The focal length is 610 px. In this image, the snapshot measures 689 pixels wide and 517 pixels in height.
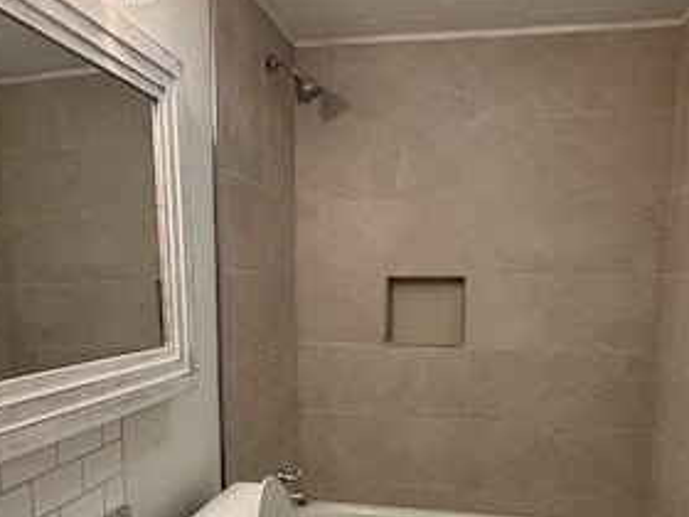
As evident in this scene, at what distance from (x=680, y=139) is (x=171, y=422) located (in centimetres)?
214

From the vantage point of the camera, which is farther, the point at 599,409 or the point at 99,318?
the point at 599,409

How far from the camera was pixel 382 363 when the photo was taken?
271 centimetres

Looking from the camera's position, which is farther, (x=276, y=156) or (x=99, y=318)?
(x=276, y=156)

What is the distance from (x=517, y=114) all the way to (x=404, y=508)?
1.76 meters

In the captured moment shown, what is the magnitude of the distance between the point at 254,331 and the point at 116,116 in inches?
40.2

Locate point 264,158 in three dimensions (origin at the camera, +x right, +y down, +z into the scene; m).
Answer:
(-0.31, -0.34, 2.41)

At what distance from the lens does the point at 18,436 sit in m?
0.97

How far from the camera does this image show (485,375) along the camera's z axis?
104 inches

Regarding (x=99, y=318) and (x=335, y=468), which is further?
(x=335, y=468)

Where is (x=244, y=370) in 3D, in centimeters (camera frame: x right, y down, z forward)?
(-36, 42, 214)

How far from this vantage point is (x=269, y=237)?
244cm

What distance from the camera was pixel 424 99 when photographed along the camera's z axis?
2.73m

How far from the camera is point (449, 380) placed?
2662 millimetres

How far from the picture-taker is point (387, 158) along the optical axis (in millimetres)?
2744

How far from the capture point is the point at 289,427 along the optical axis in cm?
265

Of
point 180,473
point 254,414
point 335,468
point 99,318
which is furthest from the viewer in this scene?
point 335,468

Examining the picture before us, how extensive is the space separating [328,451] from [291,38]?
1.80m

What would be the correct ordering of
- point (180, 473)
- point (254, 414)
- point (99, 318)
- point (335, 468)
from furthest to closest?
point (335, 468) > point (254, 414) > point (180, 473) > point (99, 318)

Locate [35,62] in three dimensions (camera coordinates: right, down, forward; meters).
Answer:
(-0.57, -0.34, 1.20)

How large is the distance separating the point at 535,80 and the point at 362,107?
71 centimetres

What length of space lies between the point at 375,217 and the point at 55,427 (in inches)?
73.1

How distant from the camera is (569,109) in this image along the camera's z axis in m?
2.63
